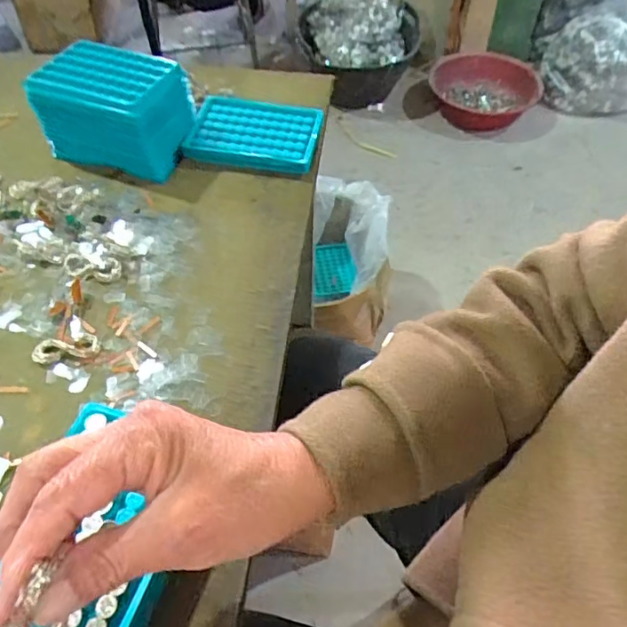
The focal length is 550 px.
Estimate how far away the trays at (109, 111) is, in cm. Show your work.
Edges: (23, 83), (193, 124)
Actual span ≈ 17.5 cm
Span in pixels = √((193 − 23)² + (124 − 83)²) = 175 px
Depth = focal length × actual span / span in pixels = 550 × 17.5 / 175 = 55.0 cm
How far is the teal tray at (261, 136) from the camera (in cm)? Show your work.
Edges: (192, 128), (317, 144)
Actual span ≈ 13.3 cm
Span in pixels = √((317 − 192)² + (144 − 128)²) = 126 px
Depth = focal length × actual span / span in pixels = 550 × 13.3 / 126 = 58.1 cm
